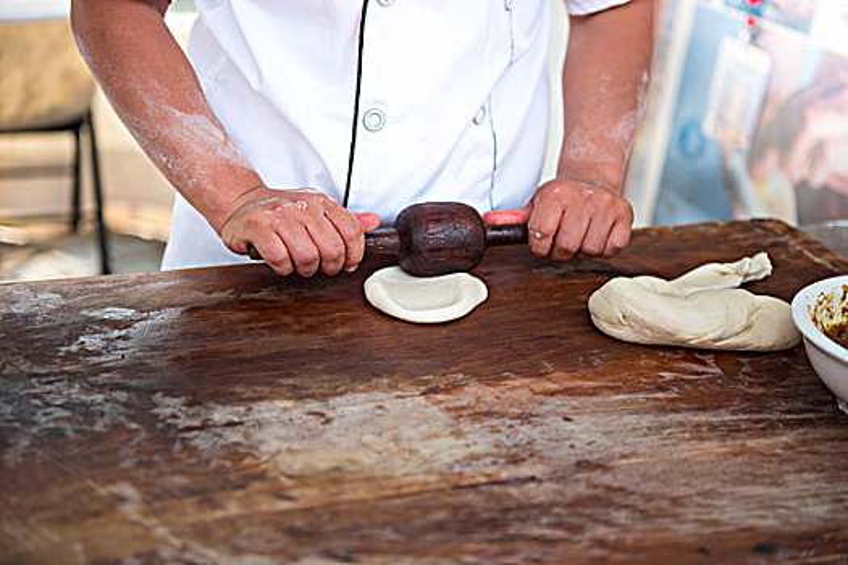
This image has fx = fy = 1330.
How long would the ball of dough at pixel <696, 309> be if I held it up to a ruler?

approximately 15.1 centimetres

open gripper how much for the wooden rolling pin at pixel <438, 238>?

approximately 5.7 centimetres

Can u tell how long the flattened dough disc at pixel <424, 294> is

approximately 9.4 centimetres

I'm trying to tell which is farther from the camera, the black metal chair leg at pixel <99, 199> or the ball of dough at pixel <696, 309>.

the black metal chair leg

